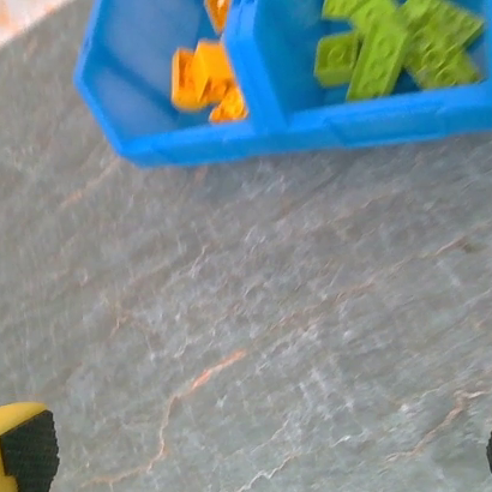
### A crop window is centered on the olive-green lego @ [426, 6]. To re-center it on the green brick @ [339, 0], which way should it slide, left or right?
Left

### Should a rope on the blue bin @ [149, 12] be pulled rightwards to centre it in the frame?
Yes

### Which way, rightward or leftward in the camera's view, must the olive-green lego @ [426, 6] be slid to knock into the green lego @ [339, 48]?
Leftward

